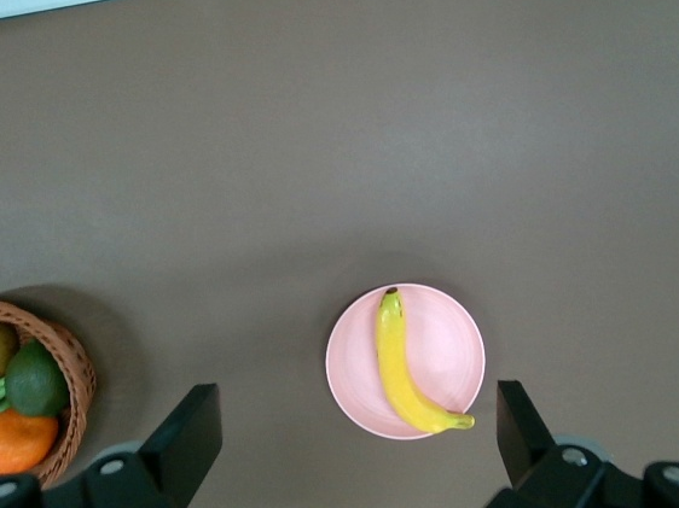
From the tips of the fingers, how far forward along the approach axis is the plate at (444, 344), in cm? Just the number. 41.1
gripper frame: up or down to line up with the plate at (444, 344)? down
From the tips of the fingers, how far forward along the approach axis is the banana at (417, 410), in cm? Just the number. 38.6
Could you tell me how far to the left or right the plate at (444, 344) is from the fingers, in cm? 8.3 to the right
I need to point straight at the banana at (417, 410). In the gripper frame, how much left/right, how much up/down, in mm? 49 to the right and 221 down
